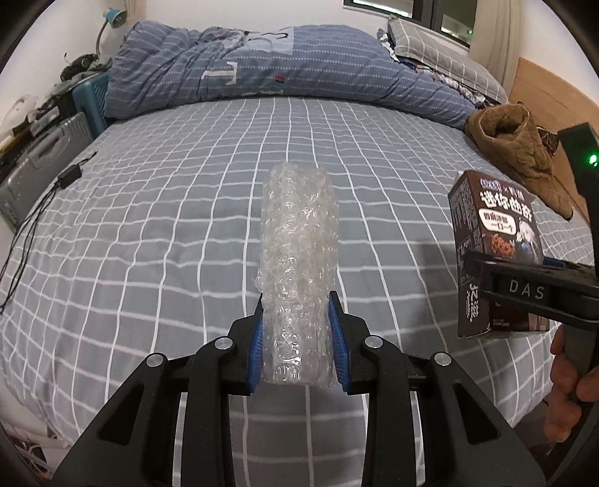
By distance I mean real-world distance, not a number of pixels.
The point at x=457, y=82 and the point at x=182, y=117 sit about 107.7 centimetres from each other.
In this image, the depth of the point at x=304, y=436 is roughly 12.9 centimetres.
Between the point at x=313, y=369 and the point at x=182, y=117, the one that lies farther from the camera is the point at x=182, y=117.
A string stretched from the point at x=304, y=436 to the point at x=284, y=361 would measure 10.1 centimetres.
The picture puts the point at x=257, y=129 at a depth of 48.0 centimetres.
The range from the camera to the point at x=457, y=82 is 60.5 centimetres.
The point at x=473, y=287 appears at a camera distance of 13.2 centimetres.
